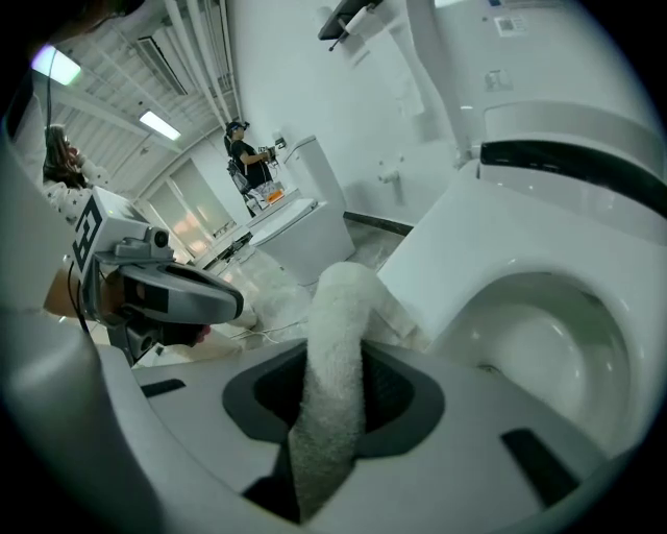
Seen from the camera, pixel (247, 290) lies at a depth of 142 centimeters.
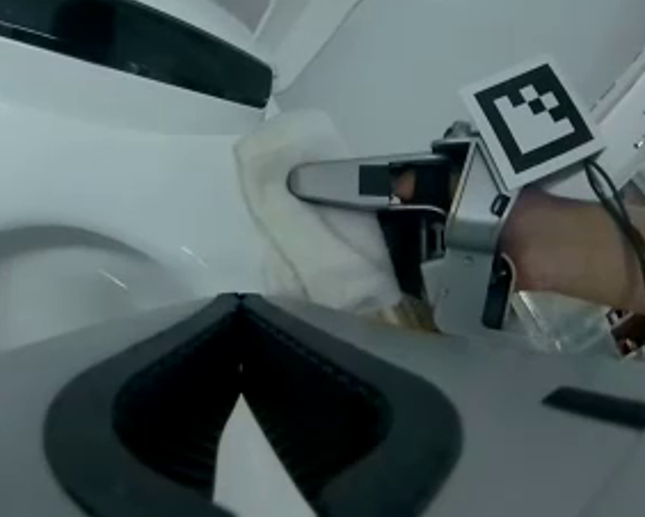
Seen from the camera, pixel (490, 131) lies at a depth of 18 centimeters.
